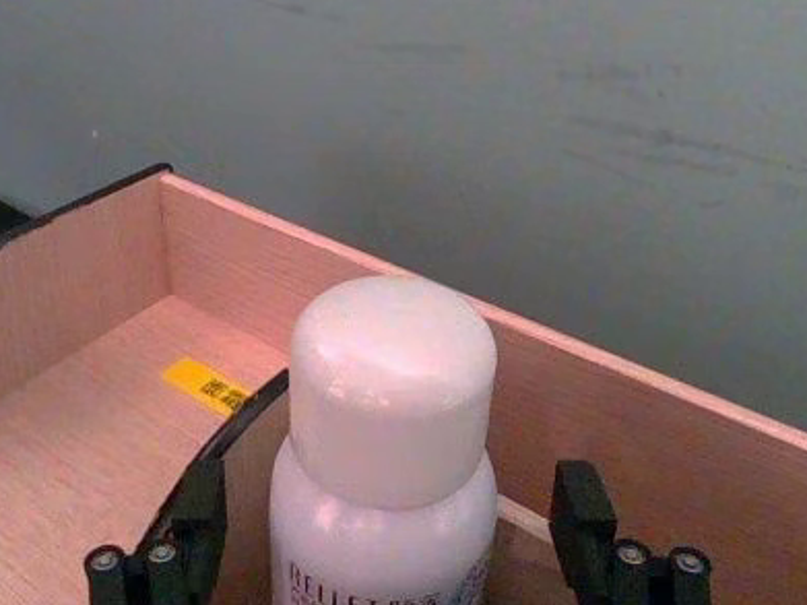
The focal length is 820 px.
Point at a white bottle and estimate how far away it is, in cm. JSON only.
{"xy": [382, 488], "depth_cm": 13.4}
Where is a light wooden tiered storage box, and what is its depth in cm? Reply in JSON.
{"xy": [23, 436], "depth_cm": 26.0}
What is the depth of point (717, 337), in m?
0.301
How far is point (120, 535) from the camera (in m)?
0.229
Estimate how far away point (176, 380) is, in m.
0.285
